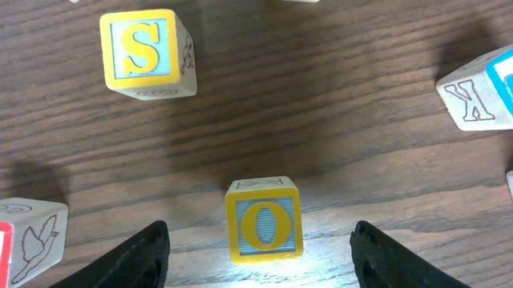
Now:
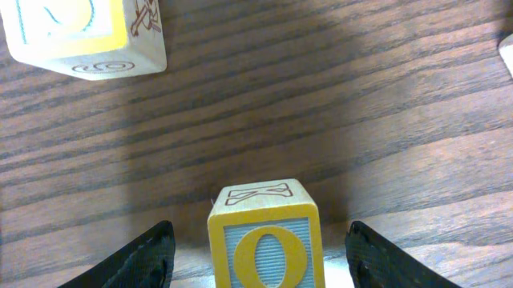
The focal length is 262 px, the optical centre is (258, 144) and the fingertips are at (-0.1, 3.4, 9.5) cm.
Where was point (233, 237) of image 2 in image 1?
[241, 209]
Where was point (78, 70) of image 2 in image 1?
[141, 94]
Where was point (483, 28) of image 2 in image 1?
[424, 71]
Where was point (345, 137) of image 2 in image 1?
[324, 146]
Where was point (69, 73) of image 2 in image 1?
[132, 95]
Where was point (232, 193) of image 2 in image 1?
[241, 183]
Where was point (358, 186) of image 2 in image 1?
[334, 183]
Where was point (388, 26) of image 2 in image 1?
[356, 68]
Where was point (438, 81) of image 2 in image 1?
[392, 108]
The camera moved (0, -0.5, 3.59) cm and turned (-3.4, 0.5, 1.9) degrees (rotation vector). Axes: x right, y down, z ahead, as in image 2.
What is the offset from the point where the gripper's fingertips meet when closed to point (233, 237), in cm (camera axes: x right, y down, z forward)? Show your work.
Match in image 1: (241, 209)
Lens distortion: small
Corrected for the turn = (241, 209) rotated by (3.4, -0.5, -1.9) degrees = (241, 193)
Disparity in y = 193 − 237 = -44 px
Pixels from centre = 193 − 144 = 49 px
Depth = (focal length × move down − pixels from centre × move ahead) ÷ disparity = (262 × (-0.5) − 49 × 3.59) ÷ (-44) = (-131 − 175.91) ÷ (-44) = -306.91 ÷ (-44) = 7.0 cm
Right of the camera = (x − centre x) × depth ÷ focal length = (233 − 258) × 7.0 ÷ 262 = -0.7 cm
Down from the camera = (y − centre y) × depth ÷ focal length = (237 − 144) × 7.0 ÷ 262 = 2.5 cm
Offset = (right, down, depth) − fingertips = (-0.7, 2.5, 7.0) − (-0.1, 3.4, 9.5) = (-0.6, -0.9, -2.5) cm
Between the fingers? no
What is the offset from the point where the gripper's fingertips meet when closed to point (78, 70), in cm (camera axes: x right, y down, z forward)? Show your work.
Match in image 1: (141, 94)
Lens distortion: small
Corrected for the turn = (141, 94) rotated by (3.4, -0.5, -1.9) degrees = (135, 81)
Disparity in x = 135 − 78 = 57 px
Pixels from centre = 135 − 258 = -123 px
Depth = (focal length × move right − pixels from centre × move ahead) ÷ disparity = (262 × 0 − (-123) × 3.59) ÷ 57 = (0 − (-441.57)) ÷ 57 = 441.57 ÷ 57 = 7.7 cm
Right of the camera = (x − centre x) × depth ÷ focal length = (78 − 258) × 7.7 ÷ 262 = -5.3 cm
Down from the camera = (y − centre y) × depth ÷ focal length = (70 − 144) × 7.7 ÷ 262 = -2.2 cm
Offset = (right, down, depth) − fingertips = (-5.3, -2.2, 7.7) − (-0.1, 3.4, 9.5) = (-5.2, -5.6, -1.8) cm
Between the fingers? no
